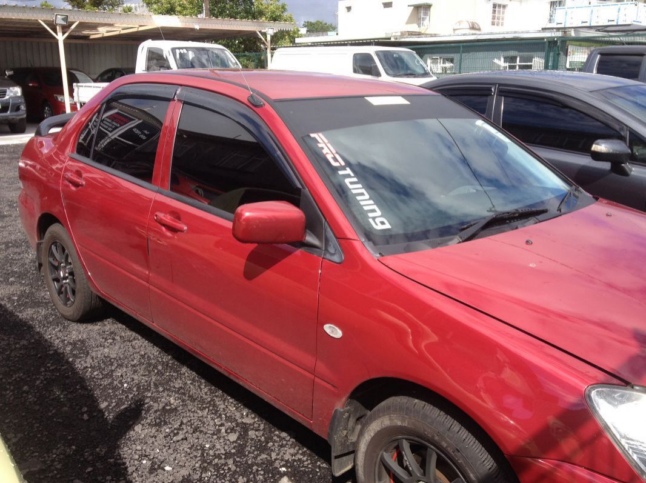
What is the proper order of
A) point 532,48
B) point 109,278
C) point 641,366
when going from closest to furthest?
1. point 641,366
2. point 109,278
3. point 532,48

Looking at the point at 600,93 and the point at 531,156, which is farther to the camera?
the point at 600,93

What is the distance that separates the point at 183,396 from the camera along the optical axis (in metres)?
3.46

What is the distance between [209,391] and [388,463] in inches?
59.2

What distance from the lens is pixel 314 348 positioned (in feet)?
8.05

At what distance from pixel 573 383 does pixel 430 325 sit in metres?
0.47

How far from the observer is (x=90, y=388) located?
353 centimetres

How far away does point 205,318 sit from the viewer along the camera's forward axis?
2994mm

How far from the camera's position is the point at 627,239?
2689 millimetres

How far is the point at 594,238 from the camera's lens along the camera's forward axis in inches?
104

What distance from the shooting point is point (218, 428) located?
316 centimetres

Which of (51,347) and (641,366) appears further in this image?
(51,347)

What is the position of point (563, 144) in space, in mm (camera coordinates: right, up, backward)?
(1861, 749, -4848)

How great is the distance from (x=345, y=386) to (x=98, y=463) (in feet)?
4.38

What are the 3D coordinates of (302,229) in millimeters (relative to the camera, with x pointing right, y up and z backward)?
(-78, 47, -2426)

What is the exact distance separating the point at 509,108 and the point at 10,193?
6.78 meters

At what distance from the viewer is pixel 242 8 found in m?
31.1

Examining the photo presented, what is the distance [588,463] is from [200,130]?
7.35 feet

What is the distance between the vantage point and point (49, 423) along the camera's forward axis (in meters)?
3.20

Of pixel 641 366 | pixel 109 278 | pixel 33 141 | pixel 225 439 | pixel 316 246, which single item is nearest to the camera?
pixel 641 366

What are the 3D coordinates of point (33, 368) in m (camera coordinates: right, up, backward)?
(-1.73, -0.76, -3.74)

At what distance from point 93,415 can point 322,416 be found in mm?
1415

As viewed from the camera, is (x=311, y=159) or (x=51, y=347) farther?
(x=51, y=347)
